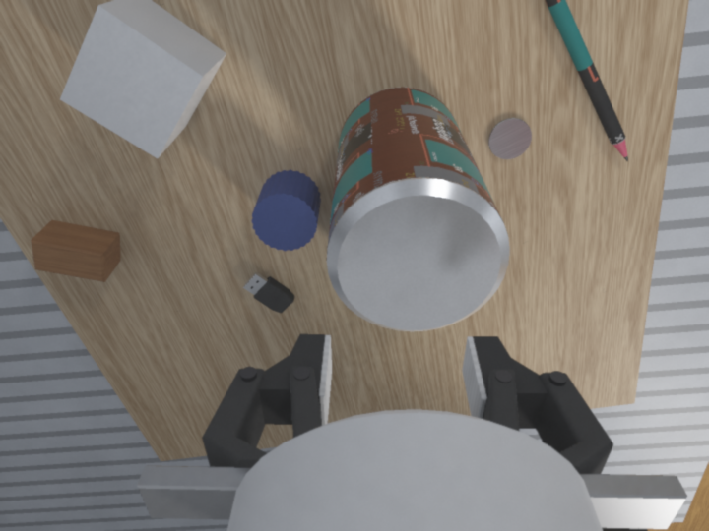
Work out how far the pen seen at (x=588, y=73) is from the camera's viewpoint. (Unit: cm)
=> Looks like 25.6 cm.
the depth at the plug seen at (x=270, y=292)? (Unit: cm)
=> 33.3 cm from the camera.
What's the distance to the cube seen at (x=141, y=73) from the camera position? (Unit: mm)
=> Estimated at 221 mm.
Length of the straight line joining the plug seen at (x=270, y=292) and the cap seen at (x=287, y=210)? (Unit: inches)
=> Just about 3.0 in.
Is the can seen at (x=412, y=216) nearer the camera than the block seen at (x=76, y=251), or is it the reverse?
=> The can, by the look of it.
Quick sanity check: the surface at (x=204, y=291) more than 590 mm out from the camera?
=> No.
